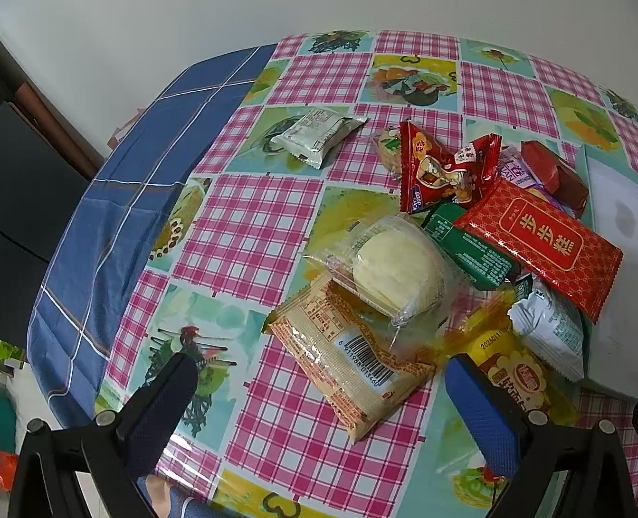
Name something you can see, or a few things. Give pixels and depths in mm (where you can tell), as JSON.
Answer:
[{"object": "white packet", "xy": [316, 134], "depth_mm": 271}, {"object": "yellow bread pack", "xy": [517, 382], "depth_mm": 122}, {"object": "red candy bag", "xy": [441, 168], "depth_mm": 193}, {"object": "green pack", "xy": [469, 244], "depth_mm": 180}, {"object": "clear-wrapped round bun", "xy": [393, 269]}, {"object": "beige cracker pack", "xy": [349, 364], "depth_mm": 156}]

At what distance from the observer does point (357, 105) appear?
12.01 inches

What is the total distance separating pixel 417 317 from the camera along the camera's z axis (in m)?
0.158

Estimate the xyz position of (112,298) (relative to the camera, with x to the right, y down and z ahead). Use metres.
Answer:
(-0.235, 0.042, 0.269)

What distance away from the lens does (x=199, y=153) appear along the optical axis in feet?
1.108

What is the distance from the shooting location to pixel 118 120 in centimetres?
77.8

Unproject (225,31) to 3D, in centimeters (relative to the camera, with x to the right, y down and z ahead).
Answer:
(-19.4, -47.7, 44.7)

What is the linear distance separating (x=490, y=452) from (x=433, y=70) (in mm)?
401

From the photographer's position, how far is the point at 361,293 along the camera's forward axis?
0.176 meters

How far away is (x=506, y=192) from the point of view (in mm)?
173

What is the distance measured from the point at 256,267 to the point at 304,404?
0.387 ft

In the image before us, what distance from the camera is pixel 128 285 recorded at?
270 millimetres

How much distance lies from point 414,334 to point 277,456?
122 millimetres

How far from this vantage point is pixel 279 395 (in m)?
0.187

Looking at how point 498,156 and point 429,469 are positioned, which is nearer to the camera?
point 429,469

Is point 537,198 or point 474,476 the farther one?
point 537,198

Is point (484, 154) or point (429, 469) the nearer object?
point (429, 469)

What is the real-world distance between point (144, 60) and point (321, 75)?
1.889 feet
